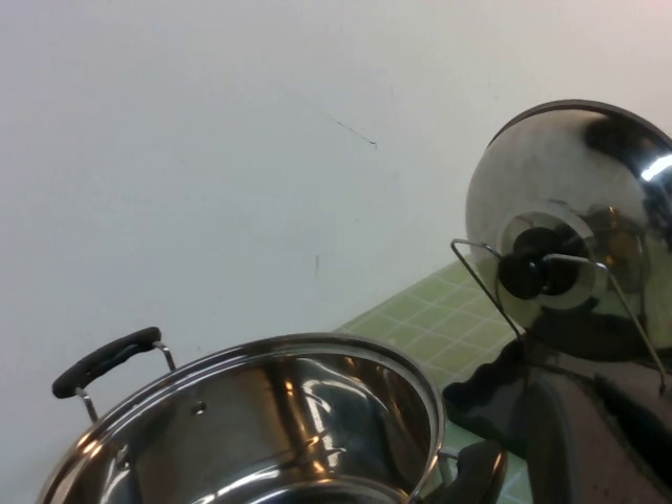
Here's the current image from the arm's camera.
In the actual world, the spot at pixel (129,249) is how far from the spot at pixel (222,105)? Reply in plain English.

That's roughly 15.8 cm.

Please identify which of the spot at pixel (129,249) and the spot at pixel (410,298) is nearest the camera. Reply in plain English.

Closer: the spot at pixel (129,249)

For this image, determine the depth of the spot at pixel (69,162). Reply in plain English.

I'd estimate 52.3 cm.

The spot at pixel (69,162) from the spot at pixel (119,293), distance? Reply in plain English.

Looks like 12.4 cm.

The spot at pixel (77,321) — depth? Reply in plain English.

The depth is 55.7 cm.

